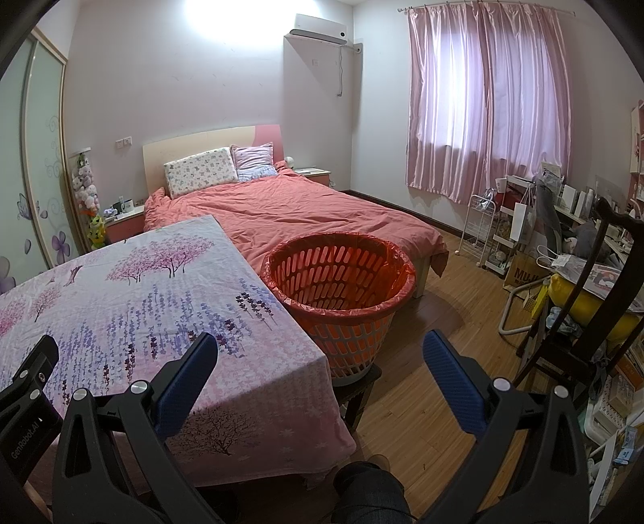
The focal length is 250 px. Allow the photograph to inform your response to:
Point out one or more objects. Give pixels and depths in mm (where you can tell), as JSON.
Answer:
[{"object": "dark stool", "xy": [358, 383], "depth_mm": 508}, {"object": "dark wooden chair", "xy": [596, 315]}, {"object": "wooden floor", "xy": [451, 310], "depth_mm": 1342}, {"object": "basket", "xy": [338, 278], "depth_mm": 591}]

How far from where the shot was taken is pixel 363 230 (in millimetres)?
1140

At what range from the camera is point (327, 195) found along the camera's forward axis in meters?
1.72

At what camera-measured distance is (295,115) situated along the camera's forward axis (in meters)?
2.47

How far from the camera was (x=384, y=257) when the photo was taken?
508 mm

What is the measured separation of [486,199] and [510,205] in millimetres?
227

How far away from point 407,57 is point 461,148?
4.148ft

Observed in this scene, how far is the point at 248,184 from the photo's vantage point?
2.02m

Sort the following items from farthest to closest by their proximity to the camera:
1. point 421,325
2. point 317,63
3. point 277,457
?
point 317,63
point 421,325
point 277,457

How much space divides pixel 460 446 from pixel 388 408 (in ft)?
1.18

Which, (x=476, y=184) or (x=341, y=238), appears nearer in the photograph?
(x=341, y=238)

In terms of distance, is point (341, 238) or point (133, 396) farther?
point (341, 238)

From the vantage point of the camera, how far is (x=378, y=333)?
38.6 centimetres

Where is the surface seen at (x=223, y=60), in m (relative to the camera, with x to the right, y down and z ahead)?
(-0.983, -2.039, 1.726)

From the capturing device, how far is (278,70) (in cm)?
209.5

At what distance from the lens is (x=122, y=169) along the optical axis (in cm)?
164.1

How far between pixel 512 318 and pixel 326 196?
5.009 ft

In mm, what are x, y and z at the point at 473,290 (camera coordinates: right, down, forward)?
(1071, 185, 1507)
